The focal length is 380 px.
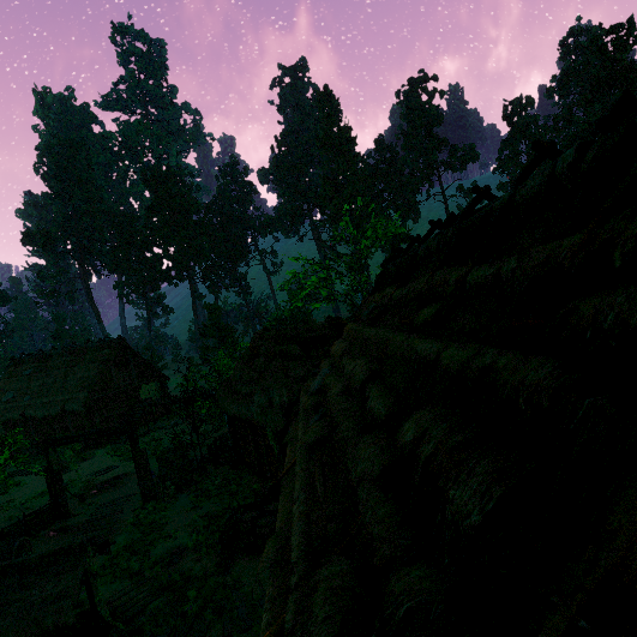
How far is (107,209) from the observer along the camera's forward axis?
193ft

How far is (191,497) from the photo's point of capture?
53.2 ft

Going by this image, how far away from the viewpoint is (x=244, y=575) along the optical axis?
1039 centimetres

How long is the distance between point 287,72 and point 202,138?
2018 cm

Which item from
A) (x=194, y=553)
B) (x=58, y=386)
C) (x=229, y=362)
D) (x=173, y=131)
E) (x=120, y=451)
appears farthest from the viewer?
(x=173, y=131)

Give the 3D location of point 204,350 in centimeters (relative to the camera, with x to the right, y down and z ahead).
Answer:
(-1152, 336, 3967)

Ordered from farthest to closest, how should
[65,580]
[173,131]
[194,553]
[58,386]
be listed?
[173,131] → [58,386] → [194,553] → [65,580]

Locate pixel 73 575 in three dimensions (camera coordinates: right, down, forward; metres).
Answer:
(-4.75, 5.01, 7.49)

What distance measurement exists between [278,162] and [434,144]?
2316 centimetres

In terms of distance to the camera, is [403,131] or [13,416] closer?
[13,416]

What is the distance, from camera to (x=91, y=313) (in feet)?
258

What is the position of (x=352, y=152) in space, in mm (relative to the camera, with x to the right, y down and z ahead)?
(4931, -23464, 55679)

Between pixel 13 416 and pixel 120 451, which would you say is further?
pixel 13 416

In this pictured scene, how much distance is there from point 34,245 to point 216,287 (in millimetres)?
24349

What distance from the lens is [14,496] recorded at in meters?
21.8

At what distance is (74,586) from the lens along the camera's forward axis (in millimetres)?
7281

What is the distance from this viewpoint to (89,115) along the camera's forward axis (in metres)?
74.6

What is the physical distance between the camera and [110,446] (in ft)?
93.8

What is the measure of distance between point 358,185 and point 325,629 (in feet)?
185

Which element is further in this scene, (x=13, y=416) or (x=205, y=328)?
(x=205, y=328)

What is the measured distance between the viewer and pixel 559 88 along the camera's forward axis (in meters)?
47.6

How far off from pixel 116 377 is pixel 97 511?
17.3m

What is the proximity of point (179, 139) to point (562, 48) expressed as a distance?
63.8 metres
